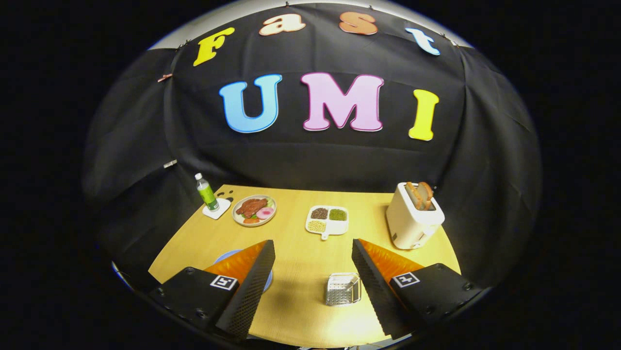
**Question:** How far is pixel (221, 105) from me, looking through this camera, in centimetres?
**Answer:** Approximately 65.0 cm.

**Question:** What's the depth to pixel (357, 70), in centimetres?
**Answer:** Roughly 51.6 cm from the viewpoint.

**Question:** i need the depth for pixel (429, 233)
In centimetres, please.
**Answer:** 34.6 cm or so.

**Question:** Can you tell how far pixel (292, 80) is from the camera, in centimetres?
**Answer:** It's 57.4 cm away.

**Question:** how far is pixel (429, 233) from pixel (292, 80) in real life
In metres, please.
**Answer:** Estimated: 0.841 m.

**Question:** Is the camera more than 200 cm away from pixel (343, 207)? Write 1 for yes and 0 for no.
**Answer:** 0

